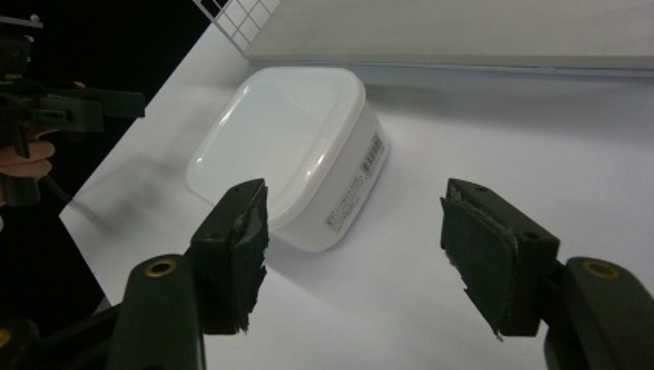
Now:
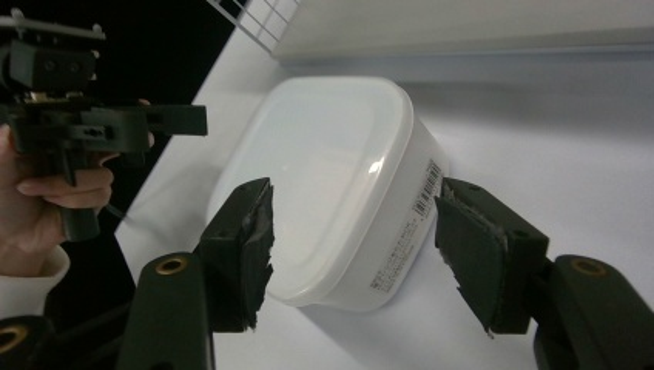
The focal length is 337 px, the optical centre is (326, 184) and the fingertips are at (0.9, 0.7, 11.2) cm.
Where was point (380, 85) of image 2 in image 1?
[343, 74]
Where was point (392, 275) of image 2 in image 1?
[342, 218]
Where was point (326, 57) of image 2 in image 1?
[293, 60]
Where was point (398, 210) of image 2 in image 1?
[348, 167]
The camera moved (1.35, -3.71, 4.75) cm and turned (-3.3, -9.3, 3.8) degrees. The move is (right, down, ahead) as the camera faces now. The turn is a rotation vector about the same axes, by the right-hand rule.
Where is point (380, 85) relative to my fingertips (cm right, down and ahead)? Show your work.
In image 1: (343, 74)
Lens distortion: small
With the camera's turn undone = (343, 74) rotated by (3.3, 9.3, -3.8) degrees = (391, 47)
Parallax in y = 47 - 85 = -38 px
Pixels from centre = 47 - 184 = -137 px
Depth = (focal length × move down - pixels from centre × move ahead) / parallax = (337 × (-3.71) - (-137) × 4.75) / (-38) = (-1250.27 - (-650.75)) / (-38) = -599.52 / (-38) = 15.8 cm
Right of the camera = (x - centre x) × depth / focal length = (380 - 326) × 15.8 / 337 = 2.5 cm
Down from the camera = (y - centre y) × depth / focal length = (85 - 184) × 15.8 / 337 = -4.6 cm
From the fingertips = (right, down, depth) - fingertips = (2.5, -4.6, 15.8) - (0.9, 0.7, 11.2) = (1.6, -5.3, 4.6) cm
Between the fingers? no
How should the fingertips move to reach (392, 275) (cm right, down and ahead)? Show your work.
In image 1: (342, 218)
Lens distortion: small
With the camera's turn undone = (342, 218) rotated by (3.3, 9.3, -3.8) degrees = (399, 196)
Parallax in y = 196 - 275 = -79 px
Pixels from centre = 196 - 184 = 12 px
Depth = (focal length × move down - pixels from centre × move ahead) / parallax = (337 × (-3.71) - 12 × 4.75) / (-79) = (-1250.27 - 57) / (-79) = -1307.27 / (-79) = 16.5 cm
Right of the camera = (x - centre x) × depth / focal length = (392 - 326) × 16.5 / 337 = 3.2 cm
Down from the camera = (y - centre y) × depth / focal length = (275 - 184) × 16.5 / 337 = 4.5 cm
From the fingertips = (right, down, depth) - fingertips = (3.2, 4.5, 16.5) - (0.9, 0.7, 11.2) = (2.3, 3.8, 5.3) cm
Between the fingers? no
